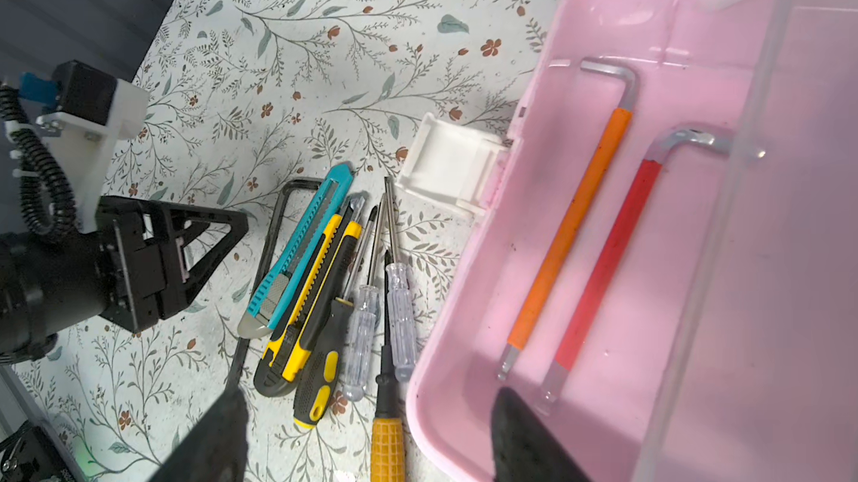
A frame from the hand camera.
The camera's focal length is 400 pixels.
To get the red-sleeved hex key seen at (x=612, y=260) out of the picture by the shortest sideways route, do I slide it right or left?
=> right
Does the orange-sleeved hex key seen at (x=568, y=230) lie within pixel columns 0 to width / 2?
=> no
If every pixel's x is replaced by the image width minus x, which side of the orange-handled screwdriver seen at (x=386, y=472) does the red-sleeved hex key seen at (x=612, y=260) land on, right or left?
=> left
